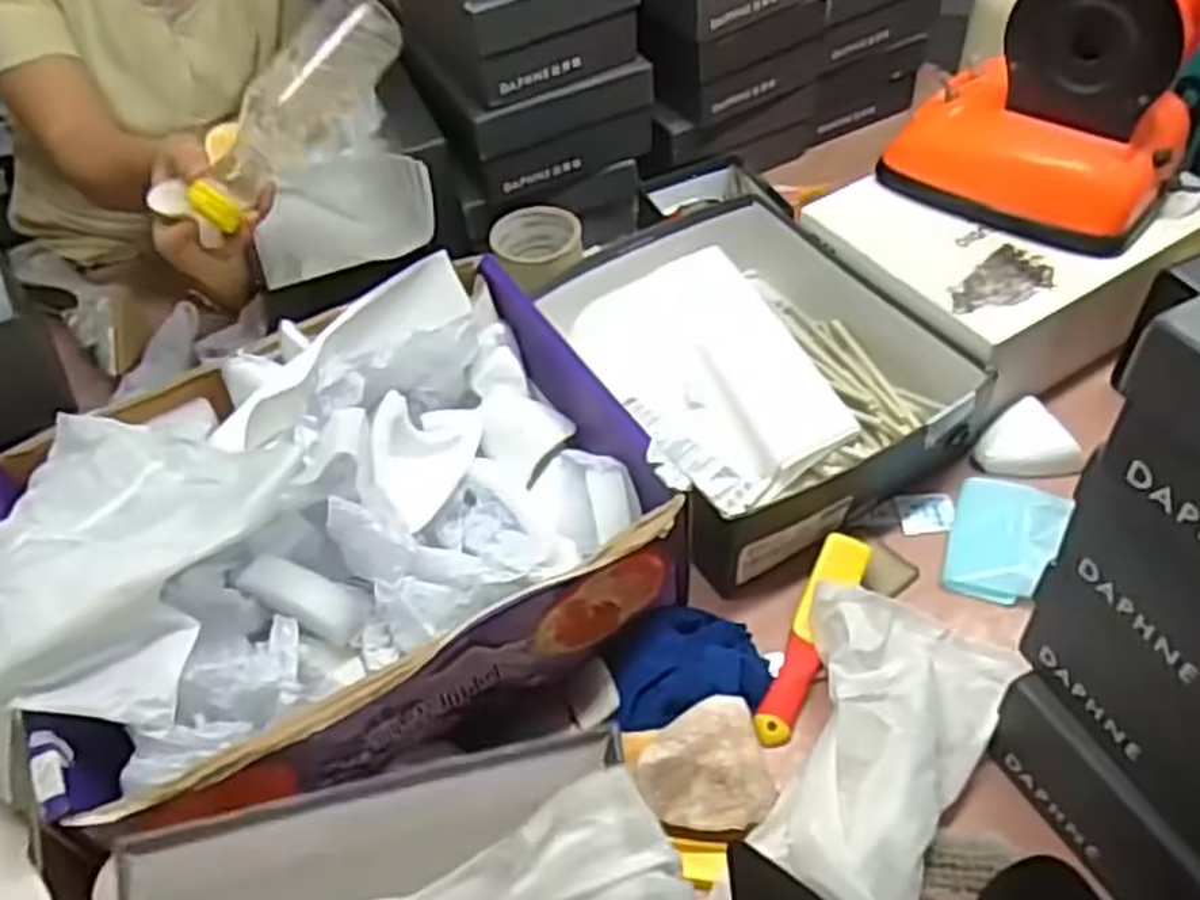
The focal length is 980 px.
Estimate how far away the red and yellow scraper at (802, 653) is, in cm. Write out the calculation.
Edges: (853, 537), (762, 745)
Real size ~ 15.9 cm
Apparent size = sqrt((853 - 762)**2 + (745 - 537)**2) = 227 px
Distance = focal length * real size / apparent size = 980 * 15.9 / 227 = 68.6 cm
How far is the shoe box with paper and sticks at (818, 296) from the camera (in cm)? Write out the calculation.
Edges: (658, 223), (842, 527)
Real size ~ 29.8 cm
Apparent size = sqrt((842 - 658)**2 + (527 - 223)**2) = 355 px
Distance = focal length * real size / apparent size = 980 * 29.8 / 355 = 82.3 cm
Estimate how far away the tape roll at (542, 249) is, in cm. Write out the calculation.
Edges: (504, 268), (577, 217)
Real size ~ 8.5 cm
Apparent size = sqrt((577 - 504)**2 + (268 - 217)**2) = 89 px
Distance = focal length * real size / apparent size = 980 * 8.5 / 89 = 93.6 cm
